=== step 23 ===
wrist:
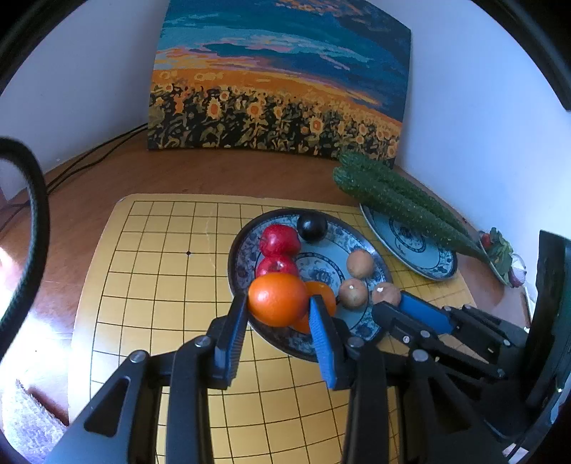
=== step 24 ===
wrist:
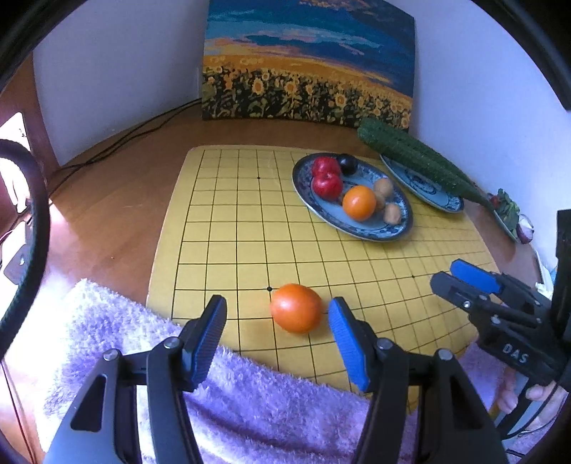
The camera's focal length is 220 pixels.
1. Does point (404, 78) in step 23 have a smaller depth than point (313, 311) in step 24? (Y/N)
N
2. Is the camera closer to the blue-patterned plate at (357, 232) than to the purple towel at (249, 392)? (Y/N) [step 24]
N
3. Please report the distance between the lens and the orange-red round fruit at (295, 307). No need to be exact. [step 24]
approx. 13 centimetres
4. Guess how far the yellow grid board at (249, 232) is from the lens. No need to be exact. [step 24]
approx. 19 centimetres
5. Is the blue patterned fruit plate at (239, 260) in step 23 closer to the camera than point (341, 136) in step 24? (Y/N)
Y
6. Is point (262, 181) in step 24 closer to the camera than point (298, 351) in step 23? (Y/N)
N
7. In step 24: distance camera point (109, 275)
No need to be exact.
approx. 14 centimetres
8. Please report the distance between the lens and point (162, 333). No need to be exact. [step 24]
approx. 11 centimetres
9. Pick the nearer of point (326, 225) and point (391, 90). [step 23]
point (326, 225)
